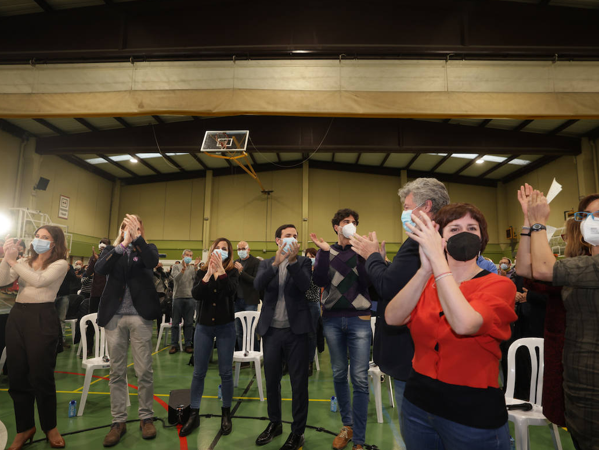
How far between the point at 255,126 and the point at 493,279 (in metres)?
10.7

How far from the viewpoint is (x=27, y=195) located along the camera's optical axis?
11.7m

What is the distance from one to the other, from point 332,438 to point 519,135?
11.7 meters

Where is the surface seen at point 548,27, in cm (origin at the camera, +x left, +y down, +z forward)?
(-492, -387, 669)

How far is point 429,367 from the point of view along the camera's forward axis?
109 centimetres

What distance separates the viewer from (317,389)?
13.9 ft

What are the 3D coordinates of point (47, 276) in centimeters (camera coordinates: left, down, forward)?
(194, 40, 263)

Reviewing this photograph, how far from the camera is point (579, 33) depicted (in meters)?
6.64

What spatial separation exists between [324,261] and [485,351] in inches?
55.5

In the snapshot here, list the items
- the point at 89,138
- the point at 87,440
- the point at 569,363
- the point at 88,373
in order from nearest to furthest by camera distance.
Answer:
1. the point at 569,363
2. the point at 87,440
3. the point at 88,373
4. the point at 89,138

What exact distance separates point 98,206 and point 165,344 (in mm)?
10910

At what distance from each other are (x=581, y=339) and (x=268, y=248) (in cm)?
1436

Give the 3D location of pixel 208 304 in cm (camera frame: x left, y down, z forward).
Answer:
(80, 71, 297)

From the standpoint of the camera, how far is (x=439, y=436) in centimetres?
106

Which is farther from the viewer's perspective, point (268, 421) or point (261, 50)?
point (261, 50)

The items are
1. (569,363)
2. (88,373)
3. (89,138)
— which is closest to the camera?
(569,363)

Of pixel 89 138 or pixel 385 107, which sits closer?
pixel 385 107

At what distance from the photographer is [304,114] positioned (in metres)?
7.25

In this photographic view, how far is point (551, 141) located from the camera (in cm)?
1109

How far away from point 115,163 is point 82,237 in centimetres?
338

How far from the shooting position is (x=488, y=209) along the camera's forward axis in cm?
1541

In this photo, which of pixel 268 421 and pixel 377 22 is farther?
pixel 377 22

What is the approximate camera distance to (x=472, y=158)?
43.6 ft
